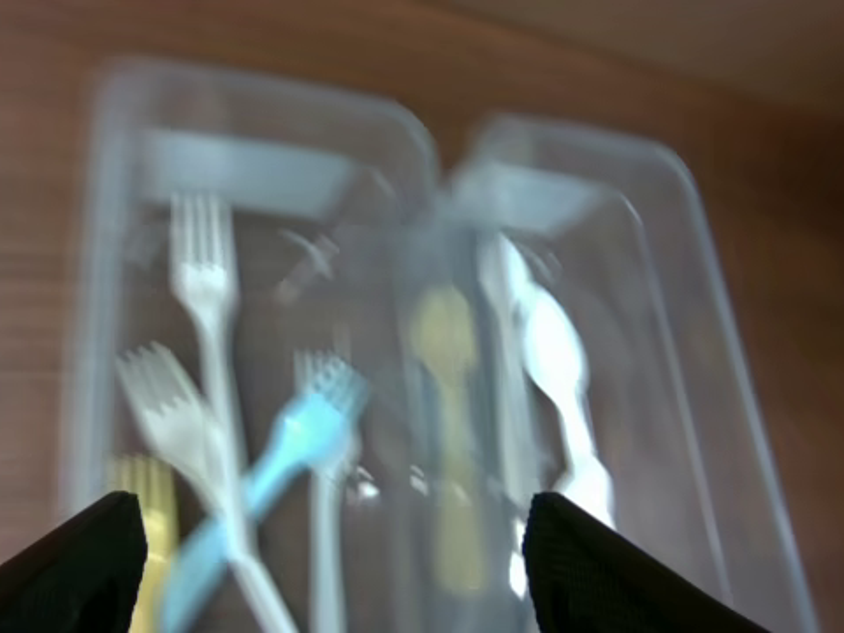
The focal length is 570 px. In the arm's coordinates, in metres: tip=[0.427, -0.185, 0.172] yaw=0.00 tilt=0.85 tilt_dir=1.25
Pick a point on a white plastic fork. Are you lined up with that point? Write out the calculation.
White plastic fork: at (333, 466)
Where the gripper would land if lowered straight down: (200, 516)
Gap right in the image: about 0.064 m
Gap up in the image: about 0.025 m
Image right, in the arm's axes = (cos(yaw), sin(yaw)) = (cos(0.00), sin(0.00)) = (1.000, 0.000)
Image up, in the arm's axes = (-sin(yaw), cos(yaw)) = (0.000, 1.000)
Move = gap right * image right + gap up * image up = 0.064 * (1.000, 0.000) + 0.025 * (0.000, 1.000) = (0.064, 0.025) m
New position = tip + move = (0.427, -0.185) + (0.064, 0.025) = (0.491, -0.160) m
Distance to move = sqrt(0.064^2 + 0.025^2) = 0.069 m
Lined up (within 0.02 m)? 0.069 >= 0.02, so no
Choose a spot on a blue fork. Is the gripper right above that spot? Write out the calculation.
Blue fork: at (317, 415)
Where the gripper would land if lowered straight down: (200, 516)
Gap right in the image: about 0.055 m
Gap up in the image: about 0.050 m
Image right, in the arm's axes = (cos(yaw), sin(yaw)) = (cos(0.00), sin(0.00)) = (1.000, 0.000)
Image up, in the arm's axes = (-sin(yaw), cos(yaw)) = (0.000, 1.000)
Move = gap right * image right + gap up * image up = 0.055 * (1.000, 0.000) + 0.050 * (0.000, 1.000) = (0.055, 0.050) m
New position = tip + move = (0.427, -0.185) + (0.055, 0.050) = (0.482, -0.135) m
Distance to move = sqrt(0.055^2 + 0.050^2) = 0.074 m
Lined up (within 0.02 m)? 0.074 >= 0.02, so no
